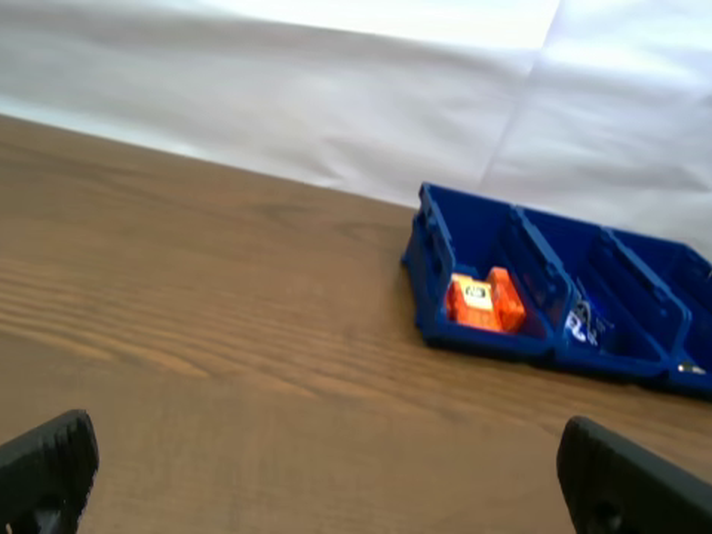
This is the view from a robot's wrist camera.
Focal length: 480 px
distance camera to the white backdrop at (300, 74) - 53.2 centimeters
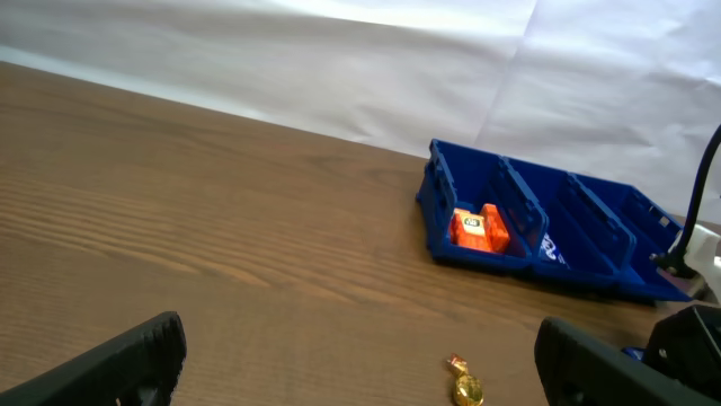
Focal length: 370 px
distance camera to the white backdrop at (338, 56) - 53.5 centimeters
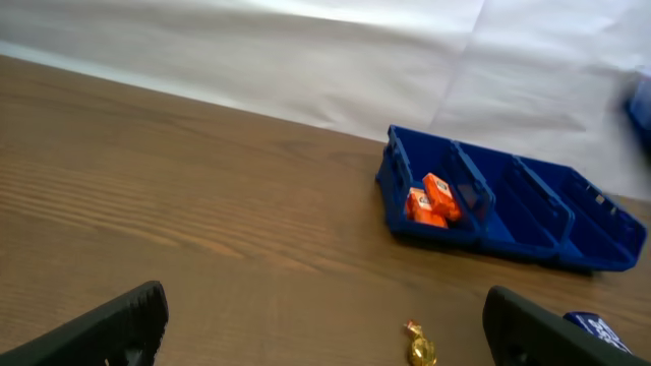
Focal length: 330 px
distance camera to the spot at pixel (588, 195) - 45.0 centimeters
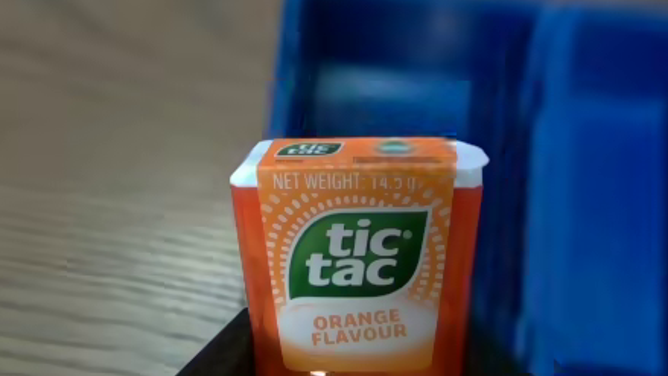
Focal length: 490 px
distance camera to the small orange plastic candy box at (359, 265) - 7.5 centimeters
